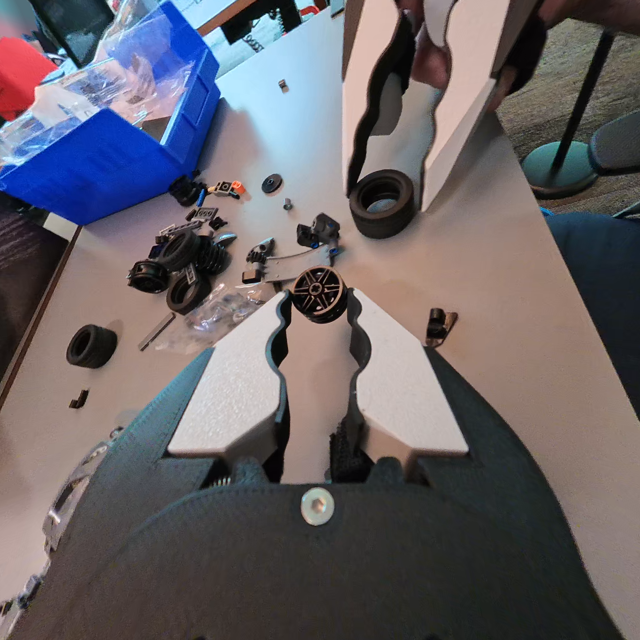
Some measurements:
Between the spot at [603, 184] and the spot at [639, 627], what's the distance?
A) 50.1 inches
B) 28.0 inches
A

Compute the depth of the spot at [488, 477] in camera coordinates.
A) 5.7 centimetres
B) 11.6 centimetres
A

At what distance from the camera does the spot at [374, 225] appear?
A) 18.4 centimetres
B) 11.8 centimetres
A

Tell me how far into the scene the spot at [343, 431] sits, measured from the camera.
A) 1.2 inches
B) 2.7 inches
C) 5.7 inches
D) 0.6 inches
C

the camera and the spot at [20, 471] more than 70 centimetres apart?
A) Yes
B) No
B

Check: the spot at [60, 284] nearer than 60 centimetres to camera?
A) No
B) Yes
B

